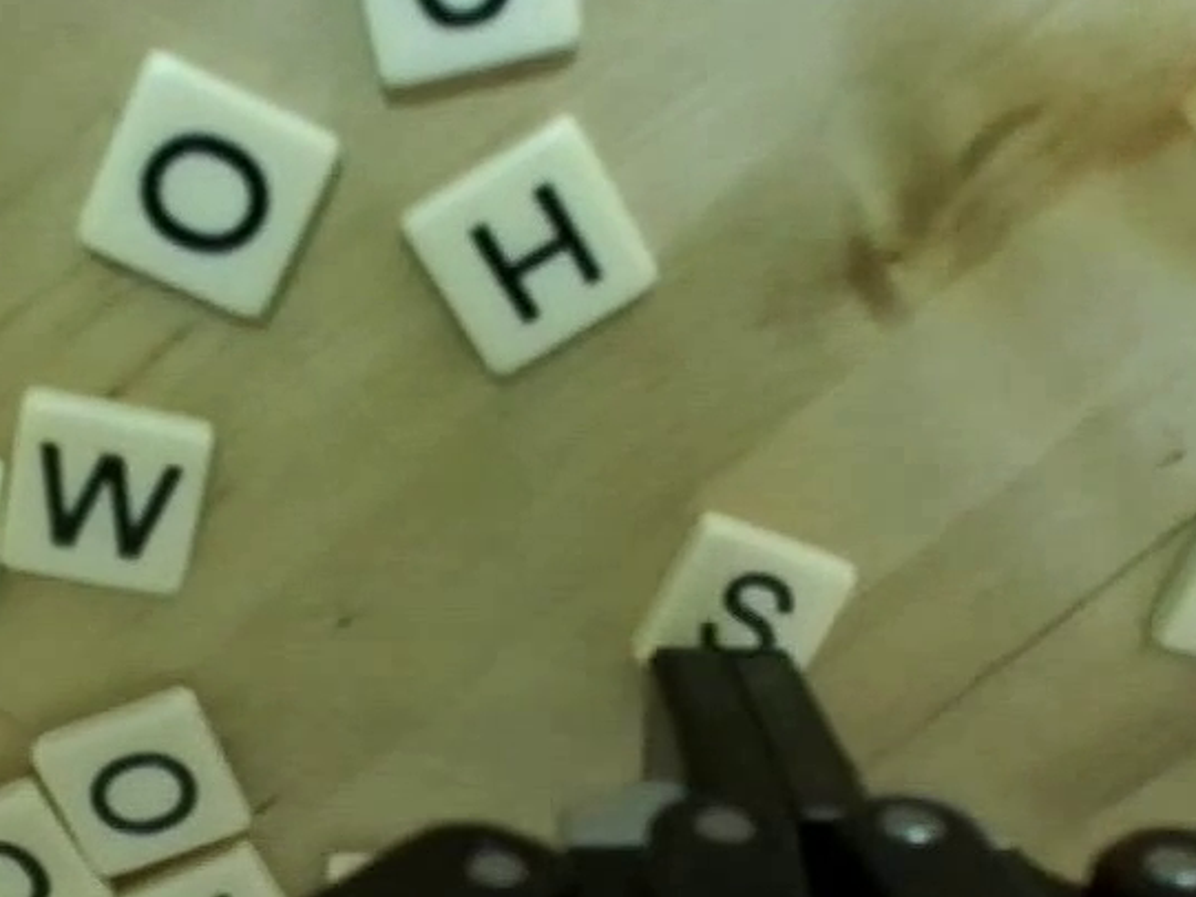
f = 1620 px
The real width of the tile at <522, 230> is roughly 2 centimetres.
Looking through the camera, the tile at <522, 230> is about 15 centimetres away.
